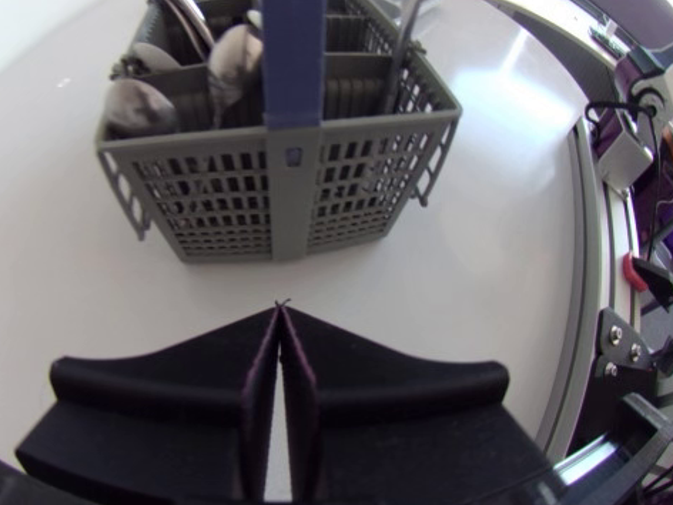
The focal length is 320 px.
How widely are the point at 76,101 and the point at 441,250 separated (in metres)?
0.407

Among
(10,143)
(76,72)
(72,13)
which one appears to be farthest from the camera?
(72,13)

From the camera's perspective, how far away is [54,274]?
0.174 m

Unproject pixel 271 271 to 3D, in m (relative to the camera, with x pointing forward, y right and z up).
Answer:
(0.206, -0.042, -0.013)

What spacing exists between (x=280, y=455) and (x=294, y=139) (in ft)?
0.551

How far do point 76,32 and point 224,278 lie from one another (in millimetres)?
562

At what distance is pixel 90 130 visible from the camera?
0.234 meters

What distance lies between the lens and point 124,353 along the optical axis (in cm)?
16.6

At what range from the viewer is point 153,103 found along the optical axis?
0.122 metres

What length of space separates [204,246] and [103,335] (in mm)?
95

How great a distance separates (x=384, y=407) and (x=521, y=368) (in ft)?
0.721

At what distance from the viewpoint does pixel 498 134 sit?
1.002 ft

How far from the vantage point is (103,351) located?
0.162 metres

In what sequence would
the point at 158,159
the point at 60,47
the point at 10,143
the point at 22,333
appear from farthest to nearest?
the point at 60,47
the point at 10,143
the point at 22,333
the point at 158,159

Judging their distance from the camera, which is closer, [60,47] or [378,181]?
[378,181]

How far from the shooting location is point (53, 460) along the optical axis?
22 mm

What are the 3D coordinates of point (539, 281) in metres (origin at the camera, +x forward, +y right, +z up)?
(0.236, 0.175, -0.027)

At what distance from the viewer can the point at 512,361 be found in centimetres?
20.4

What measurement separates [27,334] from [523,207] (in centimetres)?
42.9

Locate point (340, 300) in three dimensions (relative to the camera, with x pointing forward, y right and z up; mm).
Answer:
(205, 3, -30)

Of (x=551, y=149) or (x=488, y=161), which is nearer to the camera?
(x=488, y=161)

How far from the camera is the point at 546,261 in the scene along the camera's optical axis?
0.246 meters

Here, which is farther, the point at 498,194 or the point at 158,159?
the point at 498,194
